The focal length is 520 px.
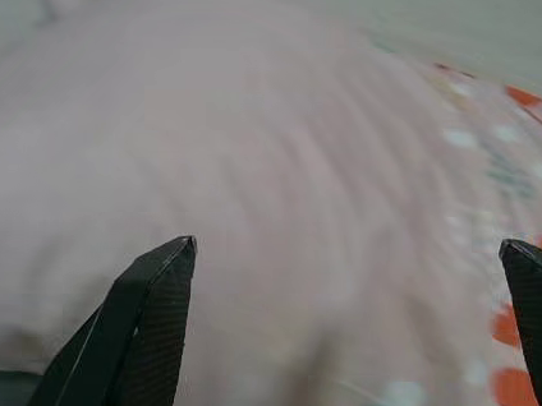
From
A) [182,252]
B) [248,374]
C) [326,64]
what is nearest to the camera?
[182,252]

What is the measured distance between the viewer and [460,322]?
25.0cm

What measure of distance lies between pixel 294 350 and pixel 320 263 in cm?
3.6

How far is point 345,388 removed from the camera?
0.230m

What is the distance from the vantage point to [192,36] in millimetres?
264

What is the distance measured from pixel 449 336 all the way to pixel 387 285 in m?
0.046

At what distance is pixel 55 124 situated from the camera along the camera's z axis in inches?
7.34

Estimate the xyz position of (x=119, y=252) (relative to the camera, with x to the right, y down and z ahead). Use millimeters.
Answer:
(-50, 16, 178)

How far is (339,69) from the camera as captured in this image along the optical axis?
0.306m

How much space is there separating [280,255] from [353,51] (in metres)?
0.191

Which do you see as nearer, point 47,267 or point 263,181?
point 47,267

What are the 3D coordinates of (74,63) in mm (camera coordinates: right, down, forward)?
(-81, -58, 221)

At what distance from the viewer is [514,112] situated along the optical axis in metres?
0.395

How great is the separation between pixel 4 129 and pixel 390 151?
175 mm

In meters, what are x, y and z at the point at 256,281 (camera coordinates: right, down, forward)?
(-0.005, 0.030, 0.200)

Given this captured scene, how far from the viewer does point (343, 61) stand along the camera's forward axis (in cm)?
31.9

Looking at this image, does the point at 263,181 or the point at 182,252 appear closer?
the point at 182,252

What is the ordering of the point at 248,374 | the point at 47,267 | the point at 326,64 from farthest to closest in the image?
1. the point at 326,64
2. the point at 248,374
3. the point at 47,267

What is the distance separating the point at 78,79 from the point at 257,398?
0.146m

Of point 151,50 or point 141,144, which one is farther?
point 151,50

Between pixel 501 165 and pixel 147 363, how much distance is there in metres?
0.295

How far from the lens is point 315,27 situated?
0.344 metres

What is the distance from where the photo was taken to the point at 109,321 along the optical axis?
0.081 metres
